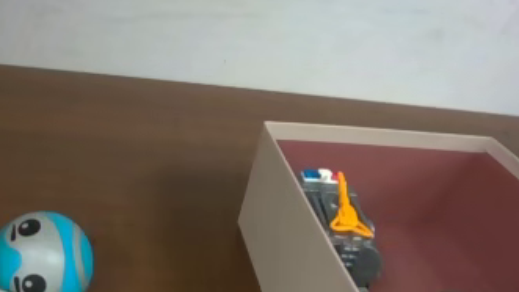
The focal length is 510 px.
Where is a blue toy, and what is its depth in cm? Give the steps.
Location: (39, 264)
Endpoints: (1, 231), (85, 290)
Size in pixels = √((85 - 1)² + (290 - 231)²) = 103 px
True size ≈ 5.6 cm
Distance = focal length · true size / size in pixels = 510 · 5.6 / 103 = 27.7 cm
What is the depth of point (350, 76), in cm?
66.0
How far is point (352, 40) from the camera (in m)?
0.635
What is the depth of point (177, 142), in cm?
50.8
